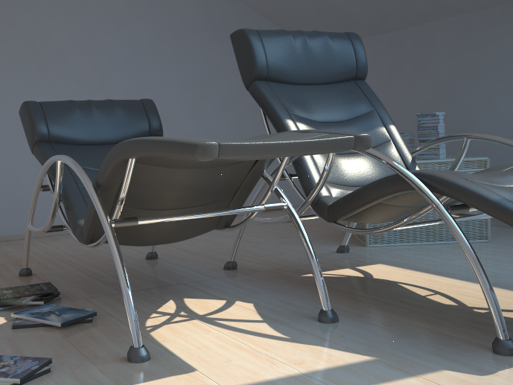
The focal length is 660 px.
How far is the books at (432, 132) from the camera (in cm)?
417.9
